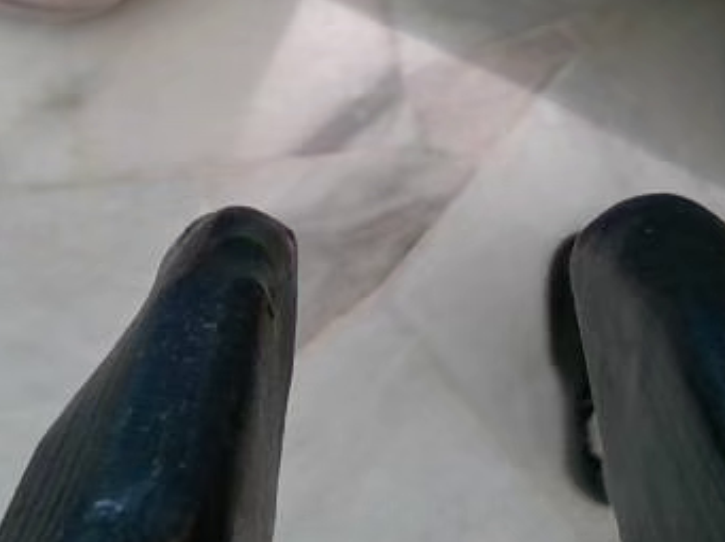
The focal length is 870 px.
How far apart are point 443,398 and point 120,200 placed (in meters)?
0.268

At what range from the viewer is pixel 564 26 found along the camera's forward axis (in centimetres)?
59.2

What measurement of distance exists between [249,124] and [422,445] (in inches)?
10.08

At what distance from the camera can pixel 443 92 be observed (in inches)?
23.59

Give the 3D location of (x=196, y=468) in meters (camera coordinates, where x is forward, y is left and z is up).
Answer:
(0.060, 0.011, -0.013)

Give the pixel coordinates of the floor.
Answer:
(117, 326)

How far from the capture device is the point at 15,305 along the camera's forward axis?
61.9 cm

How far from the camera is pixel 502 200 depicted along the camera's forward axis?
600mm

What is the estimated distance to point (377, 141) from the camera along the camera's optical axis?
0.603 m

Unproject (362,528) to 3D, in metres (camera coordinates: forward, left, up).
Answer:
(0.616, 0.000, -0.178)

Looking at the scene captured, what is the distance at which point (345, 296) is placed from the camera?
60.9 centimetres

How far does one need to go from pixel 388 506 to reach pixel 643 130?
12.50 inches

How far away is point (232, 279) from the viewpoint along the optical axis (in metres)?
0.079

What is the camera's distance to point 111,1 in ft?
1.901

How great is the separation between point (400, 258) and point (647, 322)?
1.728 feet
